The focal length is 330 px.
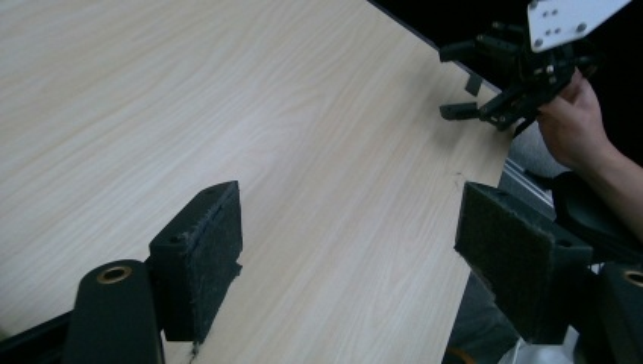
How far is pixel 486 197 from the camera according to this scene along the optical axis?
8.7cm

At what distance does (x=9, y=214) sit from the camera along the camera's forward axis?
0.236 meters

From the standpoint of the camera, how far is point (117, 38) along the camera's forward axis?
33.1 centimetres

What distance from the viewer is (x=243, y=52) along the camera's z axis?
0.378 metres

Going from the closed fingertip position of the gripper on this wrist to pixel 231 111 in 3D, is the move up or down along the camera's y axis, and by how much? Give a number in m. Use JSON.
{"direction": "up", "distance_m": 0.080}

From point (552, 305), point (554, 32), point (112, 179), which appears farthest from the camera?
point (554, 32)

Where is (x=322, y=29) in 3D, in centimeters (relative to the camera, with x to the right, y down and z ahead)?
(0.1, -20.6, 44.4)

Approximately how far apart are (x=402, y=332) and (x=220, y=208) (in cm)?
25.8

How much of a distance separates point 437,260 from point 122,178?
0.301m

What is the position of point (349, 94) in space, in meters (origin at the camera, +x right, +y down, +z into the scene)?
(0.034, -0.107, 0.401)

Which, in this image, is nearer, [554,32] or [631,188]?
[554,32]

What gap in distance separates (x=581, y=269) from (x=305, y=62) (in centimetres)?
38.2

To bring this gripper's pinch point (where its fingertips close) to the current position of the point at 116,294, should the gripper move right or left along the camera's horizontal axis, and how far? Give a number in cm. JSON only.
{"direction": "left", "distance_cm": 4.7}

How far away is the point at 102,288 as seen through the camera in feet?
0.199

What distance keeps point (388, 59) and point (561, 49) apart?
7.95 inches

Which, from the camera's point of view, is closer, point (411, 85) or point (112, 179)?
point (112, 179)

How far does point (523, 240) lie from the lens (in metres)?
0.074

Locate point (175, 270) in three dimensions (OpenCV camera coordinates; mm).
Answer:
(-30, 18, 67)

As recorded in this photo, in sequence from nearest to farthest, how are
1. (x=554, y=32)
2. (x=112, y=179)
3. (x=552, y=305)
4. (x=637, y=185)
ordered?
(x=552, y=305)
(x=112, y=179)
(x=554, y=32)
(x=637, y=185)

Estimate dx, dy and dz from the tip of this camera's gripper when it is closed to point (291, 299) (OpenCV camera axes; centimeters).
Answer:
(-3.4, 8.9, 15.8)

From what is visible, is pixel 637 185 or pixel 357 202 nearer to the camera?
pixel 357 202

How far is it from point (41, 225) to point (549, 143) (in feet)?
1.717

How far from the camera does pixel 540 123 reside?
40.6 cm

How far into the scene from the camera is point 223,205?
0.086 meters

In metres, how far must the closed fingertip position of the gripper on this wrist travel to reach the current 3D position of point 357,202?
0.222

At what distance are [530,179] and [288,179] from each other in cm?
138.0

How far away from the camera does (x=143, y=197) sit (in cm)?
27.0
